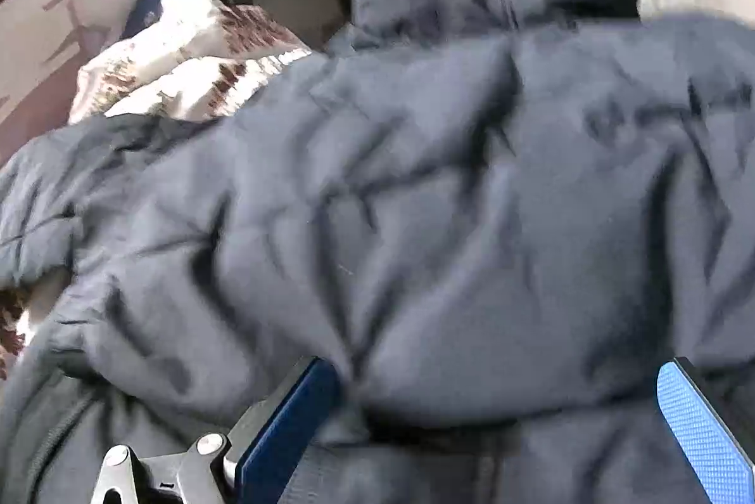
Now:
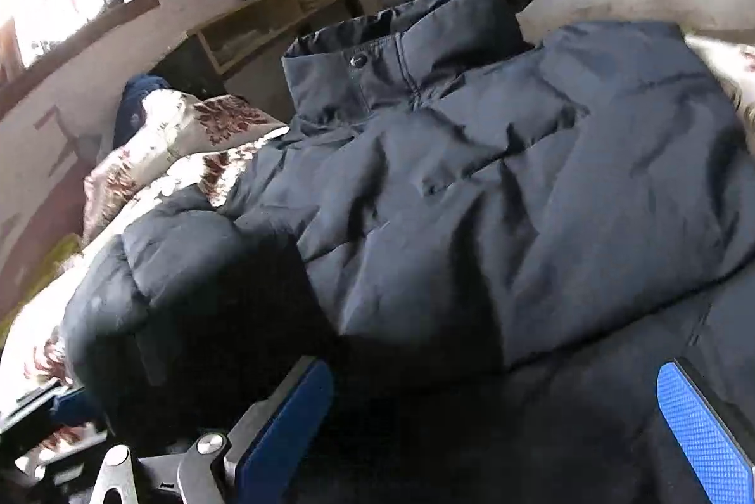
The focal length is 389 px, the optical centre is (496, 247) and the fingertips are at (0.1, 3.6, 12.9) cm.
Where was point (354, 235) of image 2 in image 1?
[474, 160]
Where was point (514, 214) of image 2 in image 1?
[710, 187]
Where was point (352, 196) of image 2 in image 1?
[475, 107]
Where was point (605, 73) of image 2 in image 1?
out of view
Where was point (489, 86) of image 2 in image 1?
[640, 36]
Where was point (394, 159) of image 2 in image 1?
[530, 77]
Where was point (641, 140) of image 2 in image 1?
out of view
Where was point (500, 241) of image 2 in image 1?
[699, 214]
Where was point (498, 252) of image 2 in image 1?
[697, 227]
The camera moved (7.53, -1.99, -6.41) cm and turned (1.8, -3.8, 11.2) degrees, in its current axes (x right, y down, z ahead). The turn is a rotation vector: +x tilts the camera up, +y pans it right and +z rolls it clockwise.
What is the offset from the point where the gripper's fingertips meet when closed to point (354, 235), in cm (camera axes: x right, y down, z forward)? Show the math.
In image 1: (474, 160)
Lens distortion: small
With the camera's turn undone = (474, 160) rotated by (-1.8, 3.8, -11.2) degrees = (485, 176)
Shift in x = 485 − 354 = 131 px
Pixels from centre = 485 − 496 = -11 px
Depth = (focal length × move right − pixels from centre × move ahead) ÷ shift = (389 × 7.53 − (-11) × (-6.41)) ÷ 131 = (2929.17 − 70.51) ÷ 131 = 2858.66 ÷ 131 = 21.8 cm
Right of the camera ≈ -8.3 cm
Down from the camera ≈ -0.7 cm
Offset = (right, down, depth) − fingertips = (-8.3, -0.7, 21.8) − (0.1, 3.6, 12.9) = (-8.4, -4.3, 8.9) cm
If I closed now, would that point be between the fingertips? no
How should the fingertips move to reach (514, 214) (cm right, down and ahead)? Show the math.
In image 1: (710, 187)
Lens distortion: too large to triangulate
Estimated depth ≈ 19.0 cm
Right of the camera = (x − centre x) × depth ÷ focal length = (514 − 496) × 19.0 ÷ 389 = 0.9 cm
Down from the camera = (y − centre y) × depth ÷ focal length = (214 − 247) × 19.0 ÷ 389 = -1.6 cm
Offset = (right, down, depth) − fingertips = (0.9, -1.6, 19.0) − (0.1, 3.6, 12.9) = (0.8, -5.2, 6.1) cm
If I closed now, would that point be between the fingertips? no
